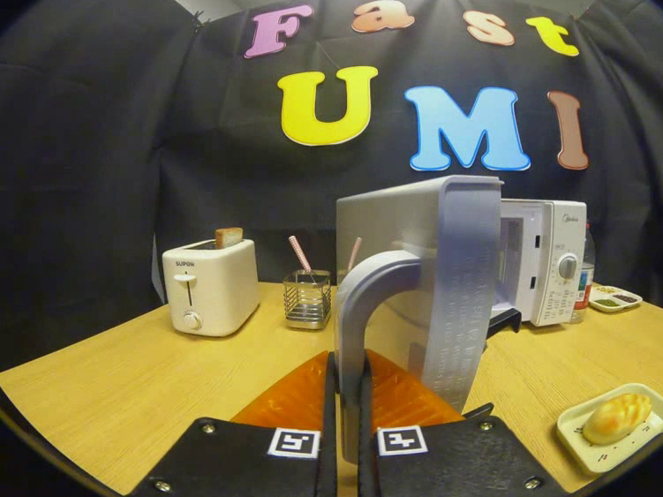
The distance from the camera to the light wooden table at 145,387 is 27.7 cm.
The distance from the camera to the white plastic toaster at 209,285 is 43.4 cm.
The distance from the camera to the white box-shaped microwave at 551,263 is 35.8 cm.
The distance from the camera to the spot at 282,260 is 84.1 cm.
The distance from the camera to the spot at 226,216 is 85.0 cm.
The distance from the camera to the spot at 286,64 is 77.4 cm.
